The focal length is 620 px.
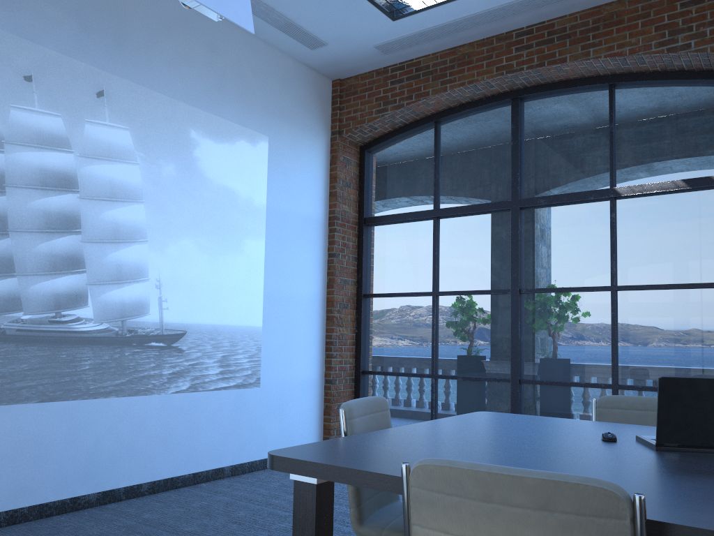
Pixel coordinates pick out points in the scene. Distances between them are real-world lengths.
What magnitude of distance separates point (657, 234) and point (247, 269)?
11.6ft

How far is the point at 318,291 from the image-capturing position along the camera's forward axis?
6414 millimetres

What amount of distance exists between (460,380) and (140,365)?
3018 millimetres

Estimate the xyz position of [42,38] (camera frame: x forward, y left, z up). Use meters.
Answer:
(4.12, 2.10, 1.70)

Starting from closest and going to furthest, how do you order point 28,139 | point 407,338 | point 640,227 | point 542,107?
point 28,139 < point 640,227 < point 542,107 < point 407,338

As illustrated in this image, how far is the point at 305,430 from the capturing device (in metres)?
6.18

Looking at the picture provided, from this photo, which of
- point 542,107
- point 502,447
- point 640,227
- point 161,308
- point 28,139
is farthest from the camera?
point 542,107

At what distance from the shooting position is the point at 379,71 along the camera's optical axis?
251 inches

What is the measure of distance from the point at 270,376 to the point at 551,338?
260 centimetres

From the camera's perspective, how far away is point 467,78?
577cm

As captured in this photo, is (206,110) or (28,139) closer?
(28,139)

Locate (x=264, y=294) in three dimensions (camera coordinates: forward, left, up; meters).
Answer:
(5.76, 0.86, -0.01)

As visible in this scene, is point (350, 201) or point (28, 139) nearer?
point (28, 139)

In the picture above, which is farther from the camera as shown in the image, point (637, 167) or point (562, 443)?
point (637, 167)

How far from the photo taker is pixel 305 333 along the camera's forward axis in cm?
623

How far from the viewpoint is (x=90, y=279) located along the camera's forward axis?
4.35m

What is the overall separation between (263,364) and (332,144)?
250 centimetres

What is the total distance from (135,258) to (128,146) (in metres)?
0.84

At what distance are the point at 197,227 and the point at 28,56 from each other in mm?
1702

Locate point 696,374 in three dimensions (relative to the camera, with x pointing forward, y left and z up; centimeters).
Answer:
(489, -269, -65)

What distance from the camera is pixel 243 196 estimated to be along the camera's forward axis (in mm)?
5579

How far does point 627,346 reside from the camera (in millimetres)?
5201

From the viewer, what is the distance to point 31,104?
4.05 meters
